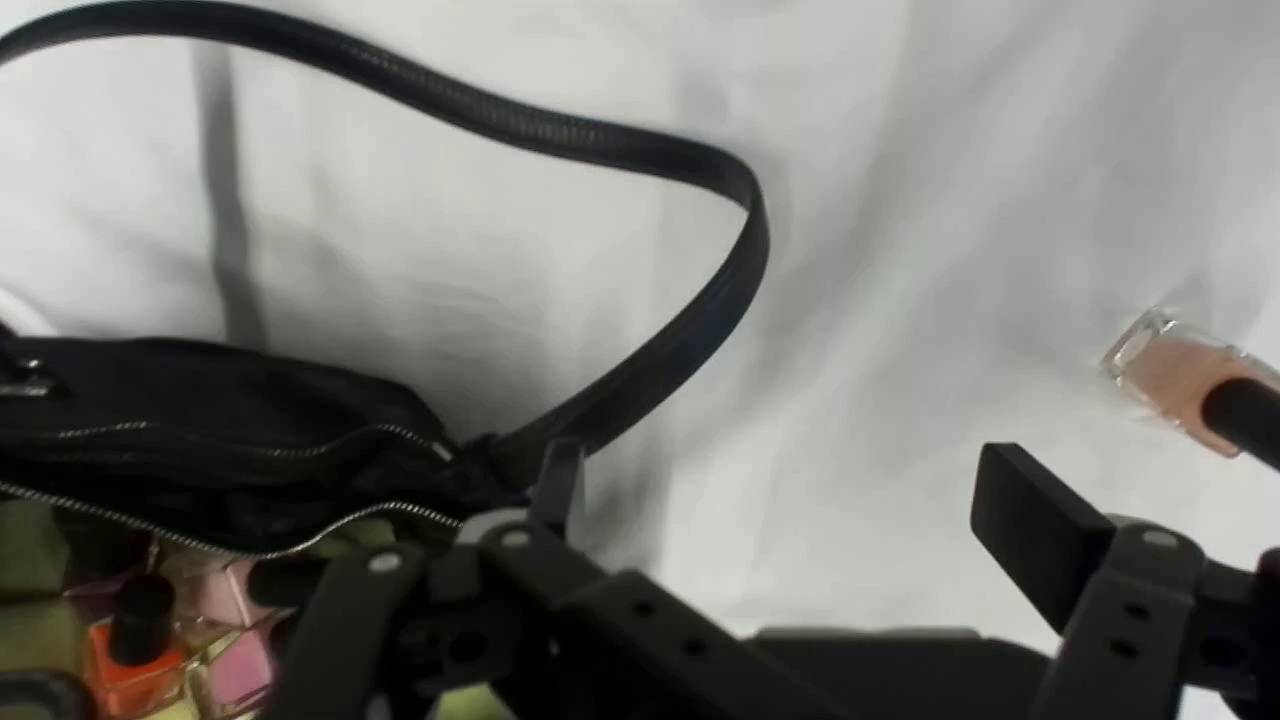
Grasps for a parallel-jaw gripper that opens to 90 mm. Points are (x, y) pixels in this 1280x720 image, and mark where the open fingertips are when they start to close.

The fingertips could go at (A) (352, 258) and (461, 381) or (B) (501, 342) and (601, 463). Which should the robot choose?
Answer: B

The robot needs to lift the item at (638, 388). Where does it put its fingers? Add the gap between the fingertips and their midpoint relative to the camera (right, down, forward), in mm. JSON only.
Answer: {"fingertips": [[572, 322], [664, 426]], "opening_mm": 39, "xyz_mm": [-7, 3, 205]}

